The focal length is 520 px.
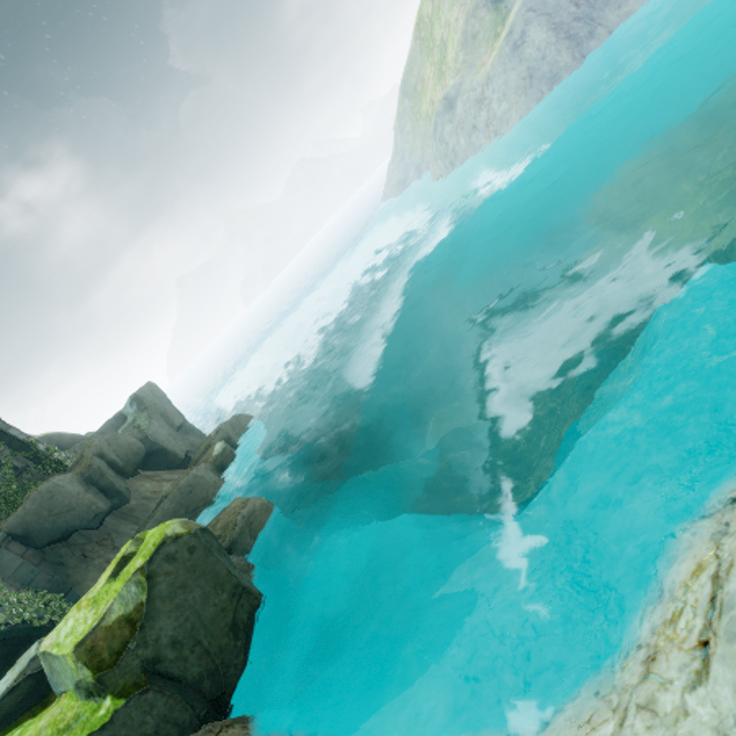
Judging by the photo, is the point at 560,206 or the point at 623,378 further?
the point at 560,206

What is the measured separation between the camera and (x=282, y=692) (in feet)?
32.2

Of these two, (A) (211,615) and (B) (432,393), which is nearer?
(A) (211,615)

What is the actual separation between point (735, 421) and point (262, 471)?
23.2m

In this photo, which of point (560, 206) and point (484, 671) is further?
point (560, 206)

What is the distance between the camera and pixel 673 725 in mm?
3533

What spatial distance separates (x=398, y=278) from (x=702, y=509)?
4520cm

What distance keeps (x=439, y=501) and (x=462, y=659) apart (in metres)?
12.3

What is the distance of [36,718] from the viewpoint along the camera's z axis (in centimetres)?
899

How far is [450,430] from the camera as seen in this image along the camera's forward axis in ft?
81.4

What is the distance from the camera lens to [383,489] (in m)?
19.2

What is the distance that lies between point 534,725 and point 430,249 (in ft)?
139

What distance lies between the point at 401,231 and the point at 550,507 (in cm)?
5261

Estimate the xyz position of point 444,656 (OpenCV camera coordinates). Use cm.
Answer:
(102, 384, 650)

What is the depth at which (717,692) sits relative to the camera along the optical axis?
3479 millimetres

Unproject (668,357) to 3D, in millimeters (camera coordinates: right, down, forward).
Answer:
(4529, -136, 7703)

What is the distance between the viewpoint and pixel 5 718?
374 inches

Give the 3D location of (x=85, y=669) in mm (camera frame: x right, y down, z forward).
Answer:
(-4404, 4745, 7942)

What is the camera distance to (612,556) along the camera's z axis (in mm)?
5854

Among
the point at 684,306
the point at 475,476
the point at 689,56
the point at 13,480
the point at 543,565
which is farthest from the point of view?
the point at 689,56

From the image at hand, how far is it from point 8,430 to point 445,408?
2044 centimetres

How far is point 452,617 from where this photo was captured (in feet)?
24.7

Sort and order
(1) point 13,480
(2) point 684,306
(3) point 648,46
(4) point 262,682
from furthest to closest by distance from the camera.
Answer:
(3) point 648,46, (1) point 13,480, (4) point 262,682, (2) point 684,306
